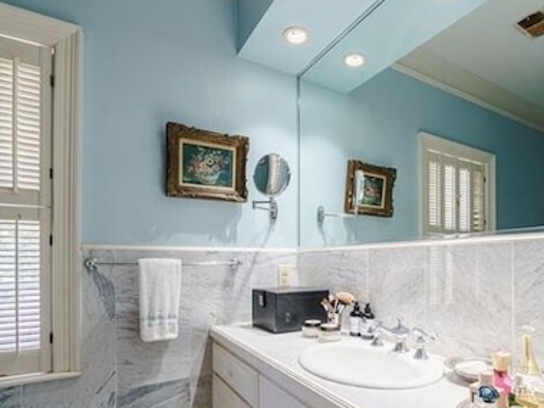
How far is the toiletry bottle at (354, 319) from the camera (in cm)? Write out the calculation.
Opposite edges: (356, 302), (354, 336)
Physical size ≈ 13.5 cm
Size in pixels = sqrt((356 - 354)^2 + (336 - 302)^2) = 34 px
Focal length ≈ 350 px
Distance = focal length * physical size / size in pixels = 350 * 13.5 / 34 = 139.0 cm
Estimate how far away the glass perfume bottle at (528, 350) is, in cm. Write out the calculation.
Opposite edges: (529, 325), (530, 375)
Physical size ≈ 12.1 cm
Size in pixels = sqrt((530 - 529)^2 + (375 - 325)^2) = 50 px
Distance = focal length * physical size / size in pixels = 350 * 12.1 / 50 = 84.7 cm
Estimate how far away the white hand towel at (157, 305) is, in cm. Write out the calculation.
Opposite edges: (159, 258), (161, 341)
Physical size ≈ 34.8 cm
Size in pixels = sqrt((161 - 159)^2 + (341 - 258)^2) = 83 px
Distance = focal length * physical size / size in pixels = 350 * 34.8 / 83 = 146.7 cm
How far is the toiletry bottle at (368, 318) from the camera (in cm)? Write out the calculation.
Opposite edges: (369, 302), (367, 339)
Physical size ≈ 14.0 cm
Size in pixels = sqrt((369 - 367)^2 + (339 - 302)^2) = 37 px
Distance = focal length * physical size / size in pixels = 350 * 14.0 / 37 = 132.4 cm
